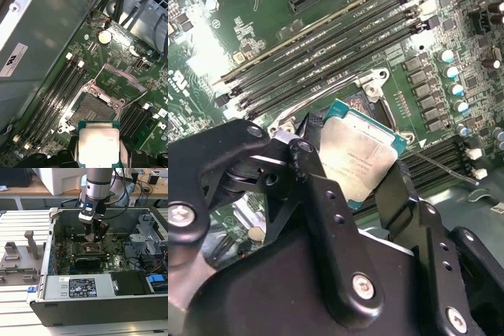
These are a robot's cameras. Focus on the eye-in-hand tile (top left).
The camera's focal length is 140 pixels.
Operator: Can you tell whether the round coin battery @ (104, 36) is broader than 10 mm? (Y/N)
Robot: Y
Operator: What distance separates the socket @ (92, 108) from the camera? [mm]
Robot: 224 mm
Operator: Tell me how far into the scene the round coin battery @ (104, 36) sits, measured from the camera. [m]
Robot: 0.213 m
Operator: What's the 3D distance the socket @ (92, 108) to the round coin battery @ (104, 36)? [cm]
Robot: 11.2 cm
